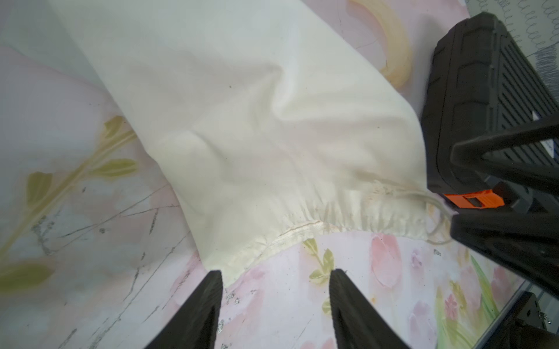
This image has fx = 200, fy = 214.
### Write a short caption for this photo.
A robot gripper reaches over a piece of white fabric on a floral-patterned surface.

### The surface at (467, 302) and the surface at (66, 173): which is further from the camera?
the surface at (467, 302)

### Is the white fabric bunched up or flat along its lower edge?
Its lower edge is gathered and slightly wrinkled.

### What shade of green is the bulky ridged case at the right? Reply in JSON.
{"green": false, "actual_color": "black with an orange part"}

